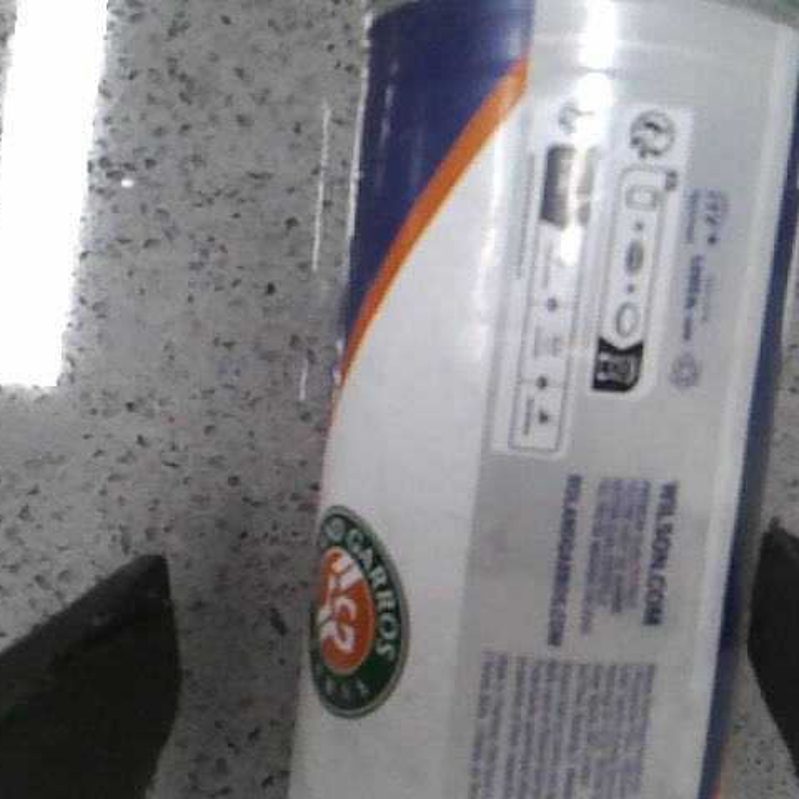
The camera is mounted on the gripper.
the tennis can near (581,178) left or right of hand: Right
